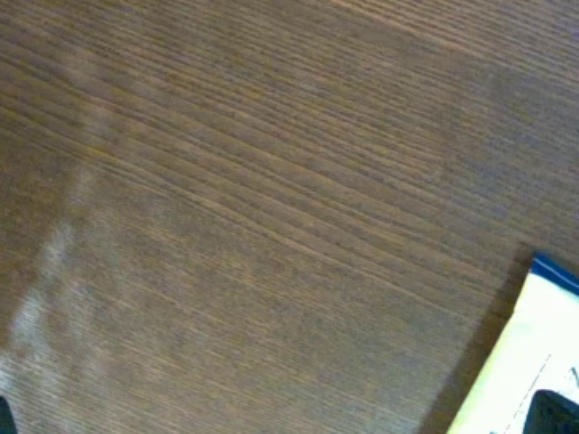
how far away is the point at x=506, y=78 from the camera in this shot
(in m)

0.221 m

how far away is the point at x=434, y=431 from the camera in this shot
(in m)

0.233 m

What's the distance from my viewpoint to the point at x=399, y=407 in m?

0.234 m

Could you tell me how far apart the point at x=399, y=407 and the point at x=492, y=99 really are in m?

0.141 m

Tell me the distance from the viewpoint to the point at x=492, y=99. (in m)

0.222 m

What's the z-distance of the point at x=417, y=370 from the camera in m?

0.232 m

Give me the range from the camera to the point at x=463, y=78. (in m)

0.223 m

